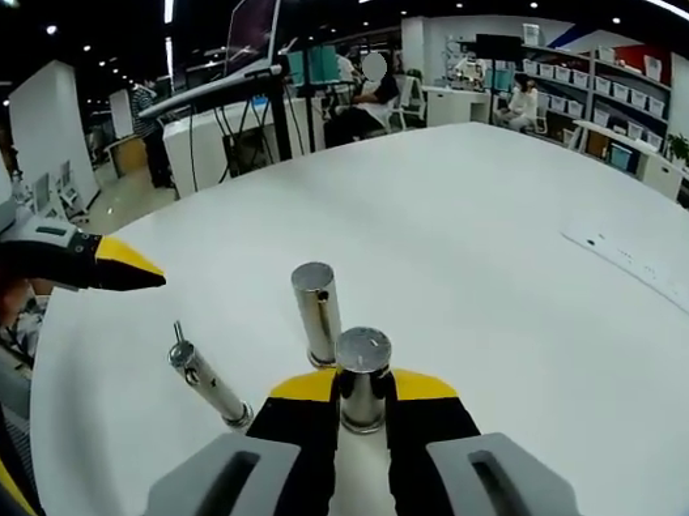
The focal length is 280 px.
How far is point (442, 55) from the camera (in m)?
4.468
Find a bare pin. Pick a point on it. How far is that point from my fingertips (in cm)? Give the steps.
Where the fingertips would meet: at (355, 374), depth ≈ 12.5 cm
Bare pin: at (315, 311), depth ≈ 12.6 cm
Forward = object depth - fingertip depth = 12.6 - 12.5 = 0.1 cm
Right of the fingertips ≈ -1.9 cm
Down from the fingertips ≈ -3.2 cm
Straight-line distance = √(forward² + right² + down²) = √(0.1² + (-1.9)² + (-3.2)²) = 3.7 cm
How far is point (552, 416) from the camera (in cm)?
10.3
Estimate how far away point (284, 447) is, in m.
0.054
